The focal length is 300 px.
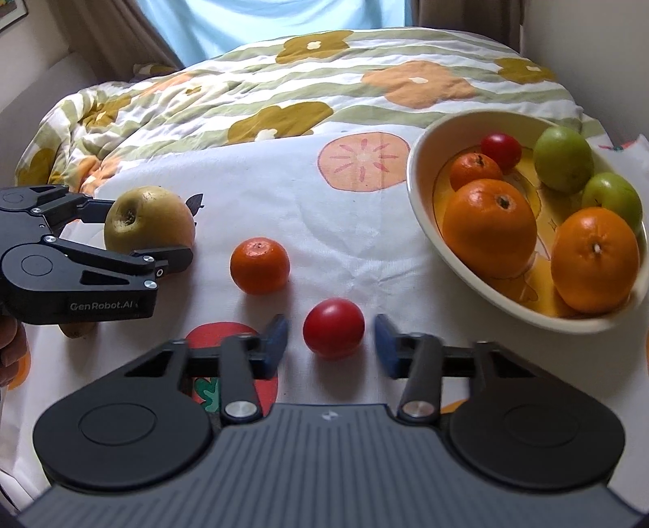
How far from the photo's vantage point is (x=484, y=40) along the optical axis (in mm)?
859

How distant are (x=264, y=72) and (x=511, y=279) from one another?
97.7 cm

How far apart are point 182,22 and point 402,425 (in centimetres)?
175.9

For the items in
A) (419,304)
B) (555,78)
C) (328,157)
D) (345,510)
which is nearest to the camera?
(345,510)

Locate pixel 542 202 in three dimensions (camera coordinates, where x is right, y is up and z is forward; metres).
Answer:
(0.167, 0.038, 0.190)

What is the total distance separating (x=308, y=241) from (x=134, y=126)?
986 millimetres

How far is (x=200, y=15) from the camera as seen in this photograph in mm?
1069

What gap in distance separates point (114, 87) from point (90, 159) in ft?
1.946

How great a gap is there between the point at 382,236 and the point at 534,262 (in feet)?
0.351

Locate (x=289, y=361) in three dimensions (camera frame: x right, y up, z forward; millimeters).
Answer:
(-22, -64, 165)

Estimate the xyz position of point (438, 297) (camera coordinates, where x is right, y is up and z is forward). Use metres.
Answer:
(0.066, -0.028, 0.172)

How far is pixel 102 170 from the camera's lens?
73.7 centimetres

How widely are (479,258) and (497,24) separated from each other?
4.730 feet

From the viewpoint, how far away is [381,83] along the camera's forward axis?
2.207ft

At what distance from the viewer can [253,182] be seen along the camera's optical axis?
0.256 metres

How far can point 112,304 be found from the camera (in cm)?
11.4

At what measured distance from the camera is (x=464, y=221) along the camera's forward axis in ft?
0.486

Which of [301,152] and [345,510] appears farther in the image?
[301,152]

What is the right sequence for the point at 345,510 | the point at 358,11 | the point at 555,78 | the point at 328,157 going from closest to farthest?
the point at 345,510
the point at 328,157
the point at 555,78
the point at 358,11

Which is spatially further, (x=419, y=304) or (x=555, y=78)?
(x=555, y=78)

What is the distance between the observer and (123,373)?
0.205 ft

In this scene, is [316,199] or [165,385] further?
[316,199]

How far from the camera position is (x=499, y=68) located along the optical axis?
2.255ft
